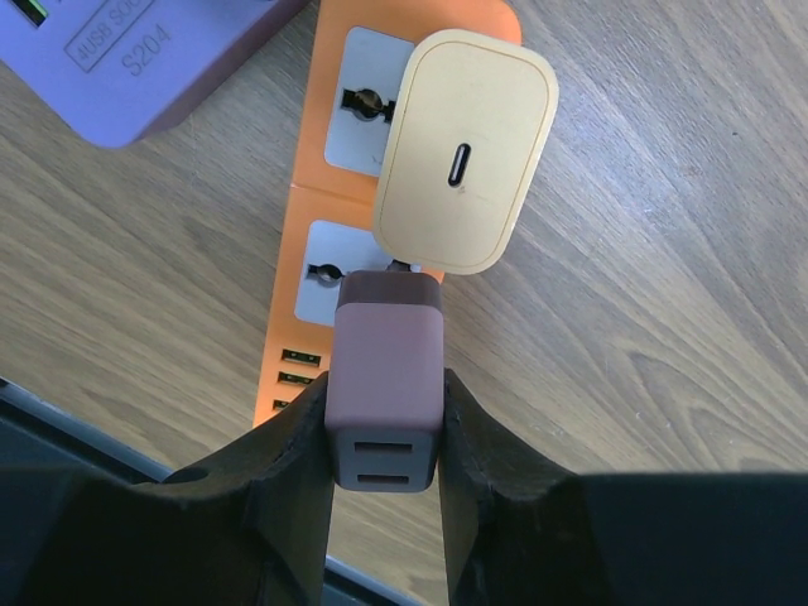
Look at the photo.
Query: Put a dot at the midpoint of the orange power strip and the cream charger: is the cream charger to the dot's left or right?
Result: Right.
Query: If something is placed just left of the cream charger in the picture, is it on the side of the cream charger that faces the orange power strip?
Result: Yes.
Query: Suppose the image is rotated 180 degrees. Which of the dusty-pink USB charger plug or the cream charger would end up nearer the top edge?
Result: The dusty-pink USB charger plug.
Query: Would a student be correct in claiming the camera is closer to the cream charger than to the orange power strip?
Result: Yes.
Query: Suppose a haze effect is added that grows stronger toward the bottom of the picture; which of the cream charger or the orange power strip looks hazier?
Result: The orange power strip.
Query: A helper must lay a rope straight from the camera to one object. Which requires the longest rope, the orange power strip or the cream charger?
Result: The orange power strip.
